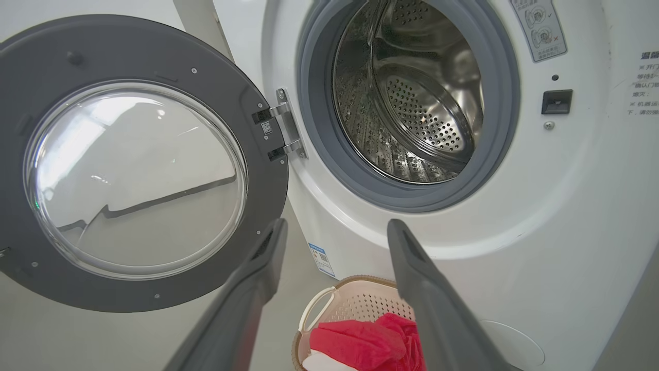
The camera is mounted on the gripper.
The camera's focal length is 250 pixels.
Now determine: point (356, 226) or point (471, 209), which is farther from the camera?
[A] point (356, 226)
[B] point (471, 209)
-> [A]
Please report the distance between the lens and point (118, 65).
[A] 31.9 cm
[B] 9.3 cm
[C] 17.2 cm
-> [A]
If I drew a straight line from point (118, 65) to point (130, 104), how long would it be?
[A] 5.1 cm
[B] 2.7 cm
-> [A]
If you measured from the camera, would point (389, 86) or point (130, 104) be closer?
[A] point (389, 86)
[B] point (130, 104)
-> [B]
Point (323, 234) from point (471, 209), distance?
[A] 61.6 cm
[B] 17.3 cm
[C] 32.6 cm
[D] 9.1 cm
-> [C]
